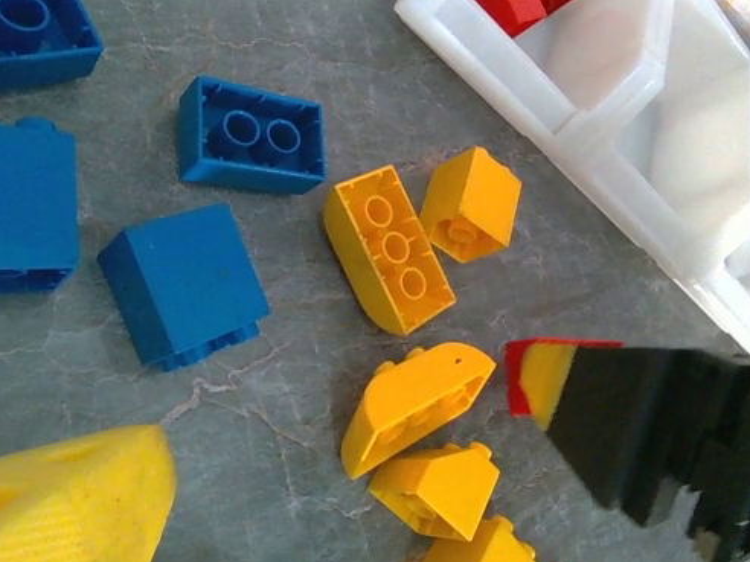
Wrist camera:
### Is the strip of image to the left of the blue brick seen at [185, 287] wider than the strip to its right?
No

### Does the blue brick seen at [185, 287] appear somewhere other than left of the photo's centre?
No

